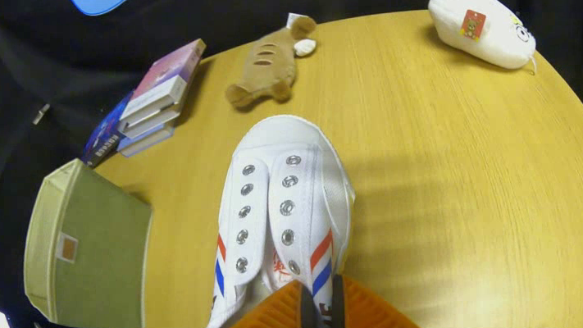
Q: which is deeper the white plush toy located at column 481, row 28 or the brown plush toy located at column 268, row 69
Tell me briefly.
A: the brown plush toy
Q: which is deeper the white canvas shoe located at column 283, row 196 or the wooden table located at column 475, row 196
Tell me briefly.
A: the wooden table
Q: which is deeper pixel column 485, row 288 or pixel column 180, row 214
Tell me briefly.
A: pixel column 180, row 214
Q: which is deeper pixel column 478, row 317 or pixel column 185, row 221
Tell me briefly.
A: pixel column 185, row 221
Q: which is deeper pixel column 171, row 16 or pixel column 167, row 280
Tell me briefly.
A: pixel column 171, row 16
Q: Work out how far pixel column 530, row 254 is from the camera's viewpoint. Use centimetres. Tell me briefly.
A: 17.0 centimeters from the camera.
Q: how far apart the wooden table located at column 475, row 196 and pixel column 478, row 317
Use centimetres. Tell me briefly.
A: About 14.7 centimeters apart.
